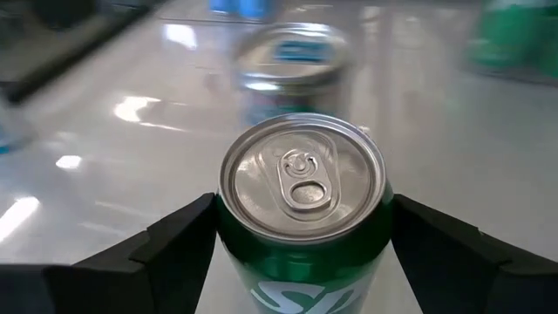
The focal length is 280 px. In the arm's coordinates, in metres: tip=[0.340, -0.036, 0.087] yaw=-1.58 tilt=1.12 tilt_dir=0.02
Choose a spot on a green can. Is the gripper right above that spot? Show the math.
Green can: at (302, 205)
Spot straight below the gripper: (307, 209)
Offset right in the image: about -0.002 m
Offset up in the image: about -0.014 m
Image right, in the arm's axes = (cos(yaw), sin(yaw)) = (cos(-1.58), sin(-1.58)) = (-0.009, -1.000)
Image up, in the arm's axes = (-sin(yaw), cos(yaw)) = (1.000, -0.009)
Move = offset right * image right + offset up * image up = -0.002 * (-0.009, -1.000) + (-0.014) * (1.000, -0.009) = (-0.014, 0.002) m
Goal = tip + move = (0.340, -0.036) + (-0.014, 0.002) = (0.326, -0.034) m
Distance to move = sqrt((-0.014)^2 + 0.002^2) = 0.014 m
Lined up (within 0.02 m)? 0.014 < 0.02, so yes
